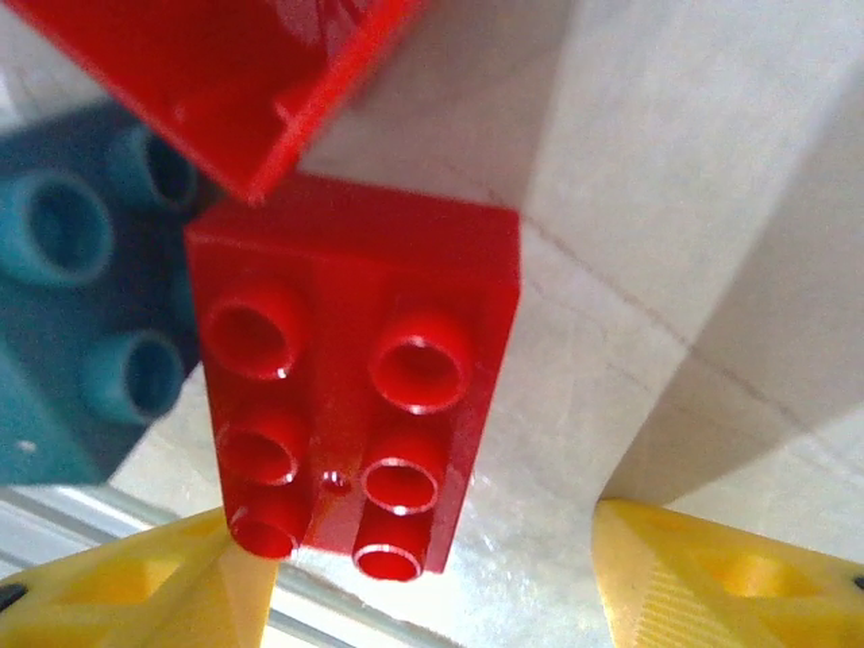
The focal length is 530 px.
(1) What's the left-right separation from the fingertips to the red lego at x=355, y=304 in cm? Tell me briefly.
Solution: Probably 0.8 cm to the left.
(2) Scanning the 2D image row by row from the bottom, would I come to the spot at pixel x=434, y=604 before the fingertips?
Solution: Yes.
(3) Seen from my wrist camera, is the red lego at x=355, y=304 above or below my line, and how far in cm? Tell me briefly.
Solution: Shift 5.2 cm up to line up.
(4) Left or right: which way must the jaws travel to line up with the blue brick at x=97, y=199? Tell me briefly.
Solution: Left!
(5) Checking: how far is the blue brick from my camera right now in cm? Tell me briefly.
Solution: The blue brick sits about 4.9 cm away.
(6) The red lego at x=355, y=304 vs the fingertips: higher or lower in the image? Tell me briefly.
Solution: The red lego at x=355, y=304 is higher in the image.
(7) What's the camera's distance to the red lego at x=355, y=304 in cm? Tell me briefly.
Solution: About 5.1 cm from the camera.
